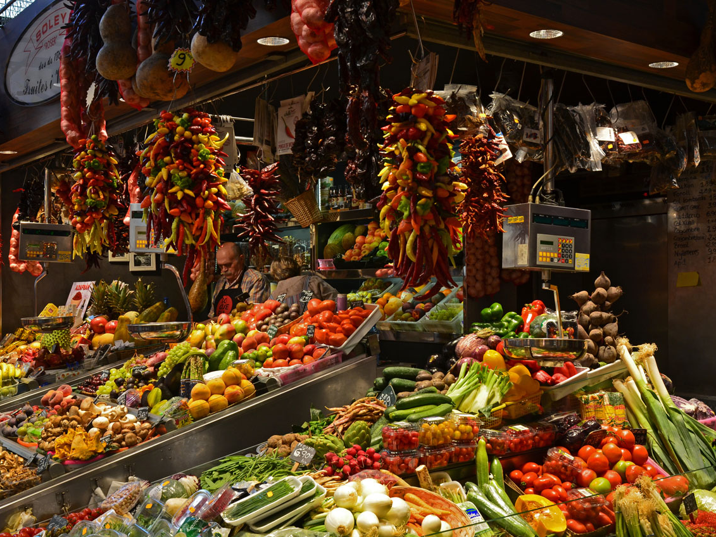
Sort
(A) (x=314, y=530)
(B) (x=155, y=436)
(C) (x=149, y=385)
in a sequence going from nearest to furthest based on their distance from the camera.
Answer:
(A) (x=314, y=530), (B) (x=155, y=436), (C) (x=149, y=385)

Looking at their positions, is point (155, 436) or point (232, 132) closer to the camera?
point (155, 436)

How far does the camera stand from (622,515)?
2.73m

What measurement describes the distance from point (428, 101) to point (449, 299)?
9.66 ft

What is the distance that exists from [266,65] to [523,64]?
7.63 ft

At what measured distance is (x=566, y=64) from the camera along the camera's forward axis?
3.90 m

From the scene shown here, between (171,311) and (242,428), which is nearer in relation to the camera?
(242,428)

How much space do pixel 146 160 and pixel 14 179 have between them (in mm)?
5074

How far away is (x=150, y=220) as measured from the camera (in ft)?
12.5

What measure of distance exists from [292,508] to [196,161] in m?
1.94

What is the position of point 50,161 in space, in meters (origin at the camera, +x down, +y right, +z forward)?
(-1.19, -3.43, 7.03)

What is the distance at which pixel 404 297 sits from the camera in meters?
5.77

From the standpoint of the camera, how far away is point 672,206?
6.33 m

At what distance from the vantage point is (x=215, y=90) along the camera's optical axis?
4188 mm

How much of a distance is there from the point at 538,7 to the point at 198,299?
5701mm

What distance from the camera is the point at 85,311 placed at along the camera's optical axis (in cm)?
770

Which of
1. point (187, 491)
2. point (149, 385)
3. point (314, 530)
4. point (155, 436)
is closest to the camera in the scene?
point (314, 530)

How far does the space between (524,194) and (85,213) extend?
3.83 m

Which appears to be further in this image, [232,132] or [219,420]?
[232,132]

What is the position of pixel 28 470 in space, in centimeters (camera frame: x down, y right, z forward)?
(112, -183, 348)

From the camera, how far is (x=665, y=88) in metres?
4.45

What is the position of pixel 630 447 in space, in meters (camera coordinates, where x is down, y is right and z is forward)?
(1.00, 1.52, 3.50)

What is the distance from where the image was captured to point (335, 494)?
265cm
